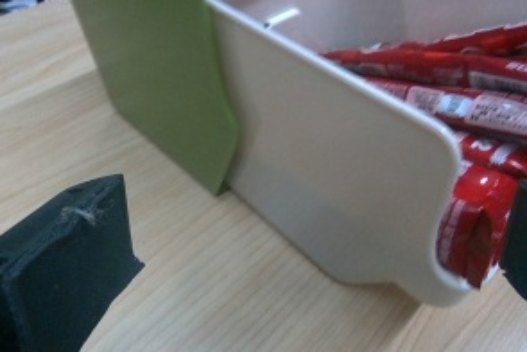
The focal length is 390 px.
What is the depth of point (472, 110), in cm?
16.7
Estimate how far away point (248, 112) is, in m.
0.158
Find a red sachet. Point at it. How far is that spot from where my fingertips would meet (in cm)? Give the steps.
Where the fingertips would meet: at (312, 205), depth ≈ 11.4 cm
Red sachet: at (452, 69), depth ≈ 18.5 cm
Ahead = object depth - fingertip depth = 18.5 - 11.4 = 7.1 cm
Right of the fingertips ≈ 7.3 cm
Down from the fingertips ≈ -6.0 cm
Distance = sqrt(ahead^2 + right^2 + down^2) = sqrt(7.1^2 + 7.3^2 + (-6.0)^2) = 11.8 cm
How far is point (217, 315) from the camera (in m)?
0.180
